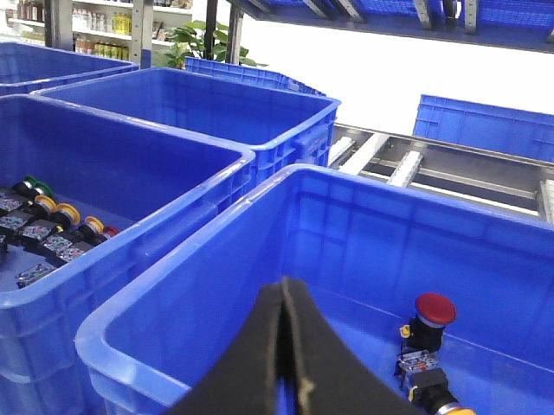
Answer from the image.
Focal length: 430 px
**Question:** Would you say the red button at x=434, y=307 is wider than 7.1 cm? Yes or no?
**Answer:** no

